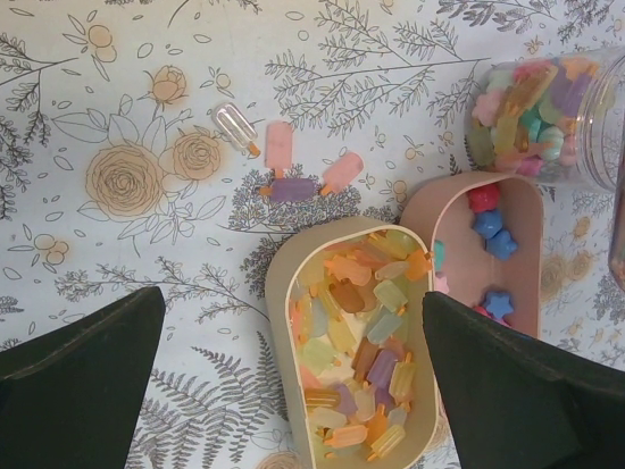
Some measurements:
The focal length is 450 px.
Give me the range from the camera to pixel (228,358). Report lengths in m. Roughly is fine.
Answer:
About 0.29 meters
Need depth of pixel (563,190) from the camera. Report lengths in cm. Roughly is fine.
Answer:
About 39 centimeters
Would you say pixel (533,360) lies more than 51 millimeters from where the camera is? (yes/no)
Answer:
Yes
